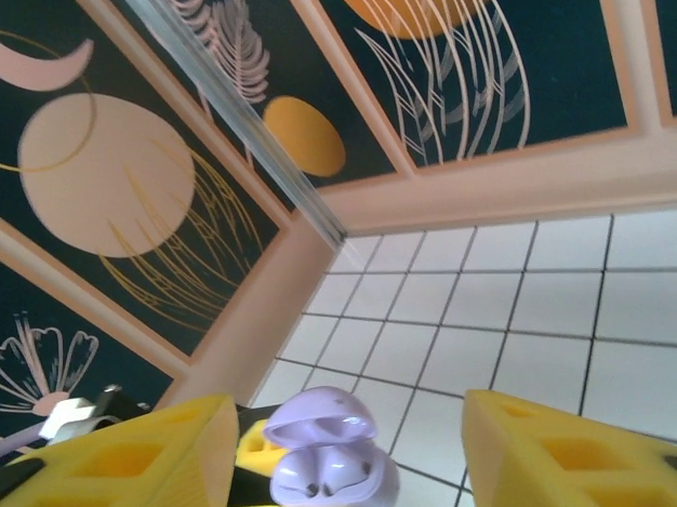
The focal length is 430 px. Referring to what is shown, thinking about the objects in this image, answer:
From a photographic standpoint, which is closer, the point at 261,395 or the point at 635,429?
the point at 635,429

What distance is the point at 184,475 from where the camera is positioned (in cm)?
6.5

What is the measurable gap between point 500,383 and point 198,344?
50.2 centimetres

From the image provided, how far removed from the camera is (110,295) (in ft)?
2.139

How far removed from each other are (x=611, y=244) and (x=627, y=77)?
0.203 meters

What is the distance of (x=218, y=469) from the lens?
81 mm

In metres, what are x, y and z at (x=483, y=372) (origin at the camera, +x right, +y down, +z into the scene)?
(0.182, 0.149, 0.530)

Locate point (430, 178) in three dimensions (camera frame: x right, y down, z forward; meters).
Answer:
(0.159, -0.128, 0.735)

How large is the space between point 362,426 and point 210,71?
76.1 centimetres

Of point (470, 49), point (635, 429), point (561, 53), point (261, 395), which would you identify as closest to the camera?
point (635, 429)

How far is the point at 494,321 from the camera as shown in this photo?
0.573 m

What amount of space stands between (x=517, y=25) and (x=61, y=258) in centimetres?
67.2

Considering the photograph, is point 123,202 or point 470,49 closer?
point 470,49

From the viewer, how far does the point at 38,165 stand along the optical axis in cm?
59.2

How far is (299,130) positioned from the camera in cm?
79.4

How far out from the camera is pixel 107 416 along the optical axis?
0.561 ft

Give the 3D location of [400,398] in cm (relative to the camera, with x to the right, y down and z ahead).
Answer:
(8.4, 19.6, 57.4)

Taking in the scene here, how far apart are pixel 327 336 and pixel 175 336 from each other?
0.257 m

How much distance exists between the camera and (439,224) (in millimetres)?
780

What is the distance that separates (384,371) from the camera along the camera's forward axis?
0.620 metres

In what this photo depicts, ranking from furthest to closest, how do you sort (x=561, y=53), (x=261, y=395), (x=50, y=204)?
(x=261, y=395) → (x=50, y=204) → (x=561, y=53)

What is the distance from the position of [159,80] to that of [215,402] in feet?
2.499
